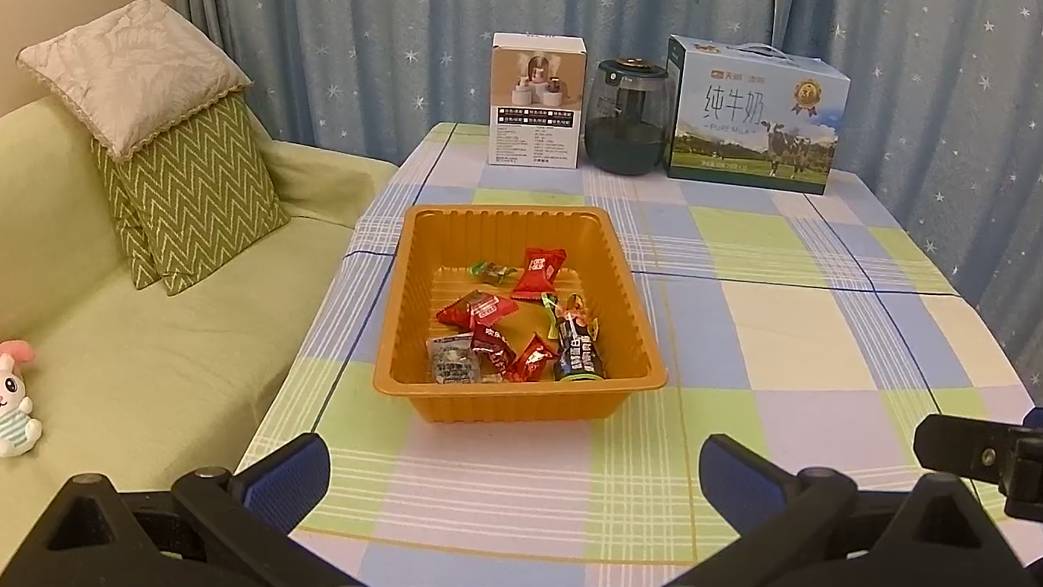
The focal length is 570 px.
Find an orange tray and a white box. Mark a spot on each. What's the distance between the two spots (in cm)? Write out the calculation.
Orange tray: at (443, 240), depth ~ 60.4 cm
White box: at (536, 99), depth ~ 78.2 cm
Difference in the image plane ~ 24.8 cm
Depth difference = 78.2 - 60.4 = 17.8 cm
Straight-line distance = sqrt(difference in the image plane**2 + depth difference**2) = sqrt(24.8**2 + 17.8**2) = 30.5 cm
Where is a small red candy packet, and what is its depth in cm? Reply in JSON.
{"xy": [544, 264], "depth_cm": 58.5}
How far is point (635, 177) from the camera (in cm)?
83.0
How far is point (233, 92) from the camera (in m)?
1.188
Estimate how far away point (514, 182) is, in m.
0.793
